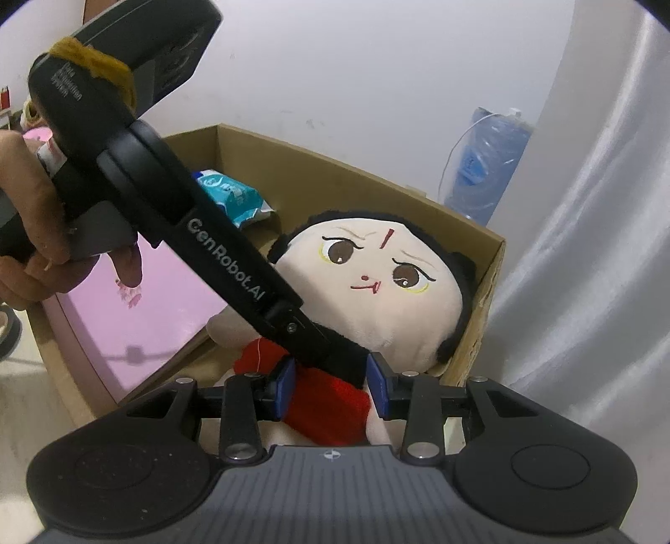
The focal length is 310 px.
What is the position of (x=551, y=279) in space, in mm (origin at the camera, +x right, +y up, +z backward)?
(218, 3, -258)

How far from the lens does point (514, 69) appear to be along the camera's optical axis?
0.620m

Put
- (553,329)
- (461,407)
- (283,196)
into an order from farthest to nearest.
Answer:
(283,196) > (553,329) > (461,407)

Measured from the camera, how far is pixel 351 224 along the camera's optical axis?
0.733 feet

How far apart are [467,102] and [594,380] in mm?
858

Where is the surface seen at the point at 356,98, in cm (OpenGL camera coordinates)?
(8.1, 64.1, -95.4)

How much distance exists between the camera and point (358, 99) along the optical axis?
95.4 centimetres

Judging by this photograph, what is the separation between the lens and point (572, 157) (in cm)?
23.7

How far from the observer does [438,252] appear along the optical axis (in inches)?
9.00

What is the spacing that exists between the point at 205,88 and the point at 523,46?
1350mm

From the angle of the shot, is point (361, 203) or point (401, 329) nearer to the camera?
point (401, 329)

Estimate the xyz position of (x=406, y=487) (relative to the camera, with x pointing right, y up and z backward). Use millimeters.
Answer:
(13, -37, -46)

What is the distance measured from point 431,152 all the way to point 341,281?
35.68 inches

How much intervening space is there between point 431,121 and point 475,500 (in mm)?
1031

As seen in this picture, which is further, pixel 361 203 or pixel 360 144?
pixel 360 144

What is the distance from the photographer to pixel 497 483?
4.2 centimetres

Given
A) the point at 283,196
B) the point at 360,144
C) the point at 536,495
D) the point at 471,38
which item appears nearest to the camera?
the point at 536,495

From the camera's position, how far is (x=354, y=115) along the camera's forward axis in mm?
997

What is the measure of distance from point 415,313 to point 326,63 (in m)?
1.094

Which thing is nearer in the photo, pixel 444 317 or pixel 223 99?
pixel 444 317

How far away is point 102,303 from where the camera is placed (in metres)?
0.238

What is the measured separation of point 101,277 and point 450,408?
0.324m

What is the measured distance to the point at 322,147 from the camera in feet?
3.727
